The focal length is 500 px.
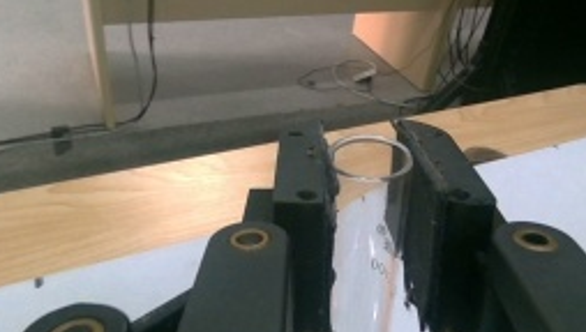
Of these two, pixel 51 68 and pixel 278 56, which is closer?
pixel 51 68

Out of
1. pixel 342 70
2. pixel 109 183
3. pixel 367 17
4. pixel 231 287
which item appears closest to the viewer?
pixel 231 287

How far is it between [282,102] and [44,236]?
1.515 metres

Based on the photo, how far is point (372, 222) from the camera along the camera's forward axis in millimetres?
91

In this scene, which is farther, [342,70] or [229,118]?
[342,70]

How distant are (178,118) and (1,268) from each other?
4.566 feet

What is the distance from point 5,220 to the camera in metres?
0.323

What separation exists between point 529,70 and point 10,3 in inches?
90.07

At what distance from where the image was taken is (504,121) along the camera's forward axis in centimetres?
48.8

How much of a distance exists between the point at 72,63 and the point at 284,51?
2.778 feet

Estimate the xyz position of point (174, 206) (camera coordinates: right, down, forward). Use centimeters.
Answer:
(-8.2, 2.8, 34.8)

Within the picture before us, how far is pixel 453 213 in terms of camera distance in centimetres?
7.8

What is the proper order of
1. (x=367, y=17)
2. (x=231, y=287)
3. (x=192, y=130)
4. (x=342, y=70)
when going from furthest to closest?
1. (x=367, y=17)
2. (x=342, y=70)
3. (x=192, y=130)
4. (x=231, y=287)

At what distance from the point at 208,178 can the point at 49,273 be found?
12.6 cm

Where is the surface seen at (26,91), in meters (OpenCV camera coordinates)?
(-0.921, -0.261, 1.744)

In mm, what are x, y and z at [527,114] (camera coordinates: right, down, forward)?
(241, -53, 505)

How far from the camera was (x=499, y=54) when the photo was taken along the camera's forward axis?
4.680 feet

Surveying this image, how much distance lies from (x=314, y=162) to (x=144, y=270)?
8.28 inches

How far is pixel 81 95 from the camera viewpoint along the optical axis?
1.756m

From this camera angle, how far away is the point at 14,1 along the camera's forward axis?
2394mm

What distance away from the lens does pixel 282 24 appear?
7.886 ft

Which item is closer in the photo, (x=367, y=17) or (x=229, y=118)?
(x=229, y=118)

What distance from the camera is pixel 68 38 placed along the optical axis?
2124 mm
